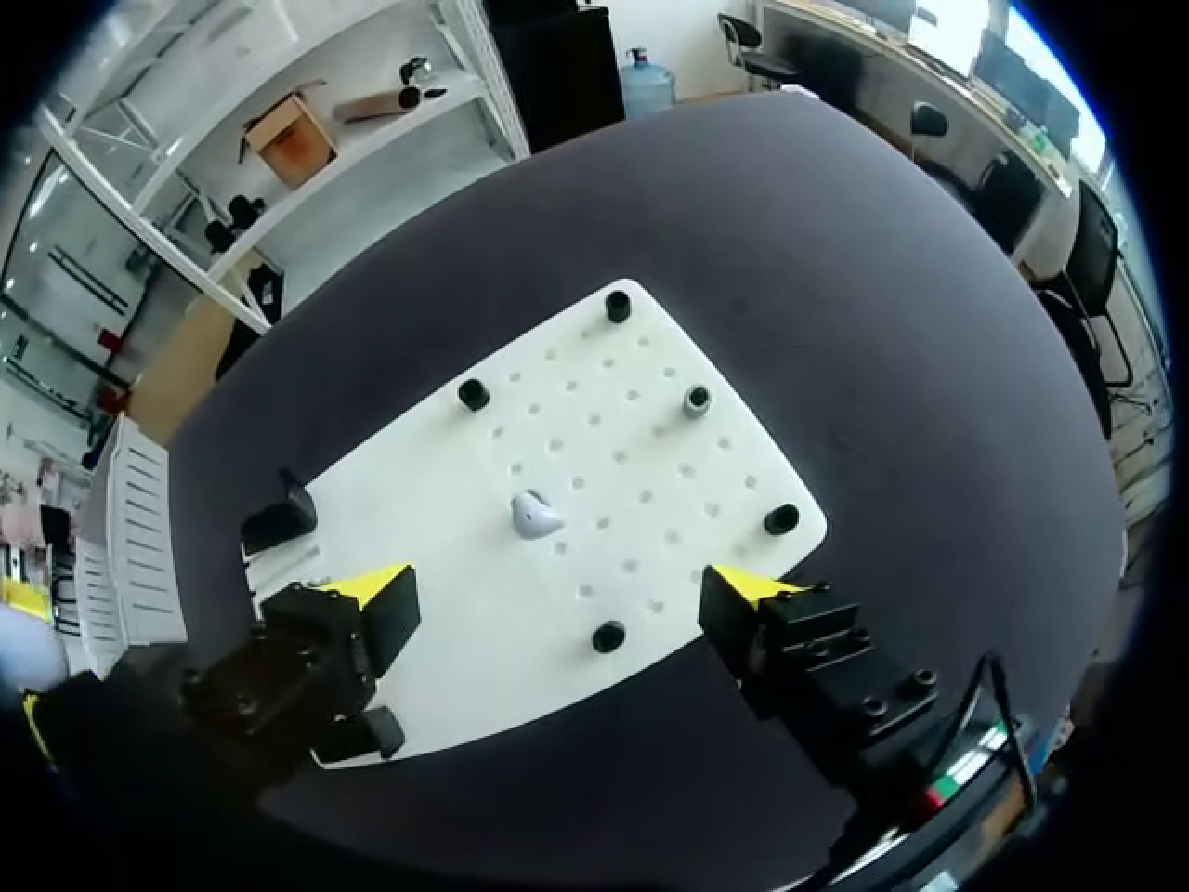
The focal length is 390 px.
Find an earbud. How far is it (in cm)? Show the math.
Pixel: (535, 517)
Edge pixels: (511, 497), (548, 533)
Apparent span = √((548 - 511)² + (533 - 497)²) = 52 px
True span ≈ 1.8 cm
Distance = focal length · true span / apparent span = 390 · 1.8 / 52 = 13.5 cm
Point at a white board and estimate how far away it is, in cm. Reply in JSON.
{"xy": [641, 458], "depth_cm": 16.3}
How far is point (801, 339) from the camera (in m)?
0.172
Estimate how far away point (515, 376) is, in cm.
18.8
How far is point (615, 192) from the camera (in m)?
0.233
